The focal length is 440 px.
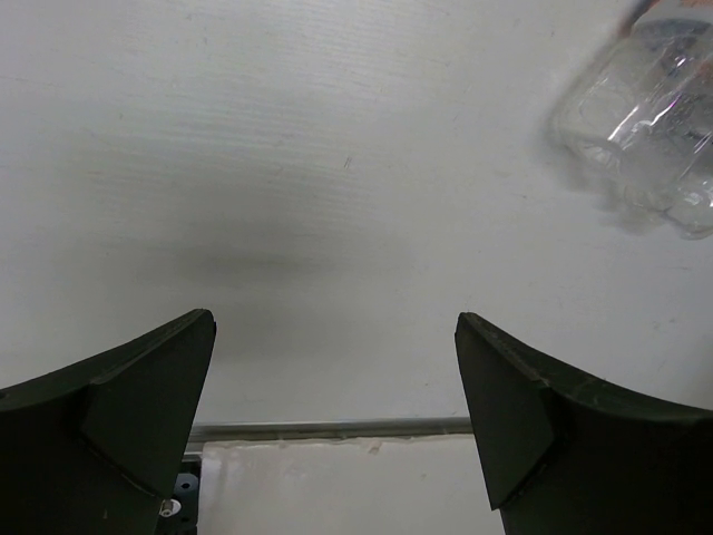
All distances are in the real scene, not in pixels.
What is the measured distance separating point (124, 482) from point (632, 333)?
411 mm

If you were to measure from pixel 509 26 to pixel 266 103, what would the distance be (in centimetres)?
14.2

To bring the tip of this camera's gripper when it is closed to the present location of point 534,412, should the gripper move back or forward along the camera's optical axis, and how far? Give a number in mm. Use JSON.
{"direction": "back", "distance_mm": 62}

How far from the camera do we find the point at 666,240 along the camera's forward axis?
1.108 ft

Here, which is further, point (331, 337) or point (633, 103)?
point (331, 337)

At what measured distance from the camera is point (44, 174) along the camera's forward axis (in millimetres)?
226

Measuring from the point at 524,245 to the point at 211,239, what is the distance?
213 millimetres

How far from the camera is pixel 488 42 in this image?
9.58 inches

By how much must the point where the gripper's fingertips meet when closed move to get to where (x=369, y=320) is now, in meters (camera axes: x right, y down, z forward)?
(0.020, 0.018, 0.162)

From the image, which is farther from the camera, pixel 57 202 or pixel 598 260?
pixel 598 260

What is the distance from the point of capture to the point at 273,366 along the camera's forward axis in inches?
12.29

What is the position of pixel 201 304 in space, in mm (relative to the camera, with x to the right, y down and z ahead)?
(-94, 21, 279)

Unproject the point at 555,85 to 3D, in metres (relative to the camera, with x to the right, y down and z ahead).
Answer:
(0.126, -0.113, 0.263)

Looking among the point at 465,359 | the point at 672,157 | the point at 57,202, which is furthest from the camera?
the point at 672,157

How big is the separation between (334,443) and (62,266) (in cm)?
23.5

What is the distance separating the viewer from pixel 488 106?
260mm

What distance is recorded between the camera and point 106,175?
9.17 inches

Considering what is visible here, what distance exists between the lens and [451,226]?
0.29 m

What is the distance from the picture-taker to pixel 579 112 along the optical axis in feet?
0.84

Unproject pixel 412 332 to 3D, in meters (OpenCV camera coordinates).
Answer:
(0.048, 0.045, 0.325)

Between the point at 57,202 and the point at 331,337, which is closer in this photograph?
the point at 57,202

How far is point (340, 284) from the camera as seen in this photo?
0.29m

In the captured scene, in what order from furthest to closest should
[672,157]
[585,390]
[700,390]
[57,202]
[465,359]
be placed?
[700,390] → [672,157] → [57,202] → [465,359] → [585,390]

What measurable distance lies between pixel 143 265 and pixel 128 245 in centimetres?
1.4

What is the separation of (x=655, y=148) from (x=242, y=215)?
247 mm

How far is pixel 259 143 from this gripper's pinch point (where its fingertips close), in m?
0.14

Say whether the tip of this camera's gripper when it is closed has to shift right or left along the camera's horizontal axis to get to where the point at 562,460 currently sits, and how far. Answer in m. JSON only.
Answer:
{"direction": "right", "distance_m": 0.043}
